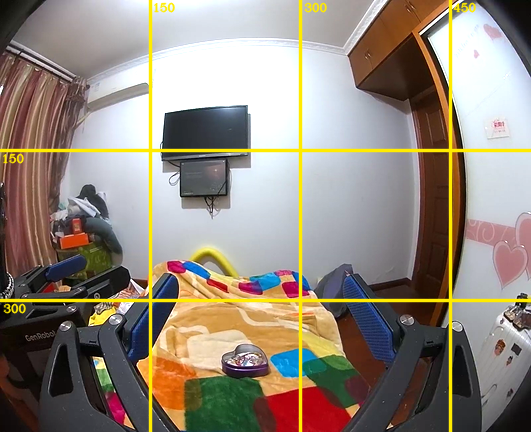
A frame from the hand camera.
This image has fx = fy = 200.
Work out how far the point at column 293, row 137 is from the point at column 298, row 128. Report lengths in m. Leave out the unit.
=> 0.1
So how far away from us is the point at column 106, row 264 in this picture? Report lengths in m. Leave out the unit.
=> 1.5
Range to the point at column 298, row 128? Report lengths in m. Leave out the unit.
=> 1.6
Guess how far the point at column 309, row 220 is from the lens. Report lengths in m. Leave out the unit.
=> 1.7
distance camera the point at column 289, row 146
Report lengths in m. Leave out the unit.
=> 1.6
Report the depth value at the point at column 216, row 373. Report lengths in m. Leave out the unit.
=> 0.4
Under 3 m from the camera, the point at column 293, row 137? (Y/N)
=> Y
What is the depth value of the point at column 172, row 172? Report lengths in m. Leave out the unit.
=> 1.6
